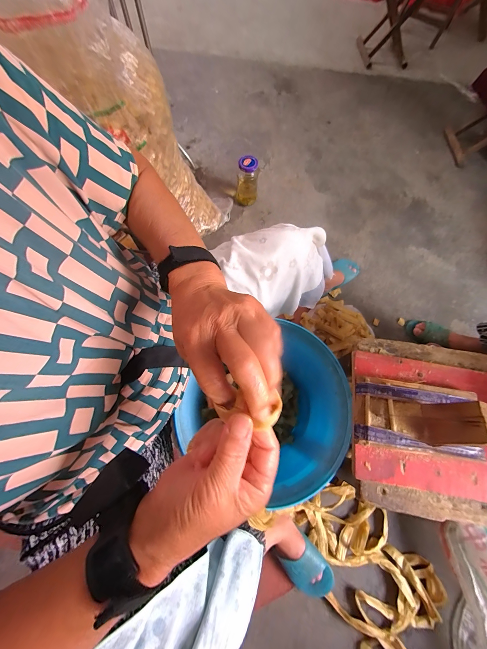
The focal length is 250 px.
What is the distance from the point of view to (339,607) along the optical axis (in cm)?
61.0

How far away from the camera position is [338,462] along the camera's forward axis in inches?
15.72

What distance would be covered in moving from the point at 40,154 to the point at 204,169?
107.4 centimetres

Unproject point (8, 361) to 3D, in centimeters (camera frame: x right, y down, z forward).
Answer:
(-17.6, 2.7, 19.2)

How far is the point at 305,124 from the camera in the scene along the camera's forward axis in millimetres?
1168

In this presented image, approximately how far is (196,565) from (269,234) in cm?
54.0

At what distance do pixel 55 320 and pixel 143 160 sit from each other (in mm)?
223

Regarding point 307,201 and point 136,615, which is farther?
point 307,201

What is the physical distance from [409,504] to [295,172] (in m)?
1.191

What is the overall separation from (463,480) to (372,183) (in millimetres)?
1118

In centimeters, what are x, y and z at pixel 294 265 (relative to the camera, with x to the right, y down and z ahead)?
(9.7, -11.6, 46.1)

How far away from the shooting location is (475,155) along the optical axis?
3.644ft

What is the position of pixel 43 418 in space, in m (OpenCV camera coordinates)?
(-0.178, 0.082, 0.231)

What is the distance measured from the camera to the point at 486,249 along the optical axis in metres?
0.960

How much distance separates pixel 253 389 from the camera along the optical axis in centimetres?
17.0

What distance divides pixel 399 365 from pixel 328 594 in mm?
635

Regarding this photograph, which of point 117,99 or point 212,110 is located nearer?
point 117,99

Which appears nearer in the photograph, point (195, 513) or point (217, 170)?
point (195, 513)

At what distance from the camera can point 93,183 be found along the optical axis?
0.800 feet

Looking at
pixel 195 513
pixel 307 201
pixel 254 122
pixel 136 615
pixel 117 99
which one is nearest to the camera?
pixel 195 513

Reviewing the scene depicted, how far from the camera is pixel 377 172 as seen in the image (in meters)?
1.118

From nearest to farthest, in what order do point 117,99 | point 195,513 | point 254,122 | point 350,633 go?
1. point 195,513
2. point 117,99
3. point 350,633
4. point 254,122

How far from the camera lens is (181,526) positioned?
182 mm
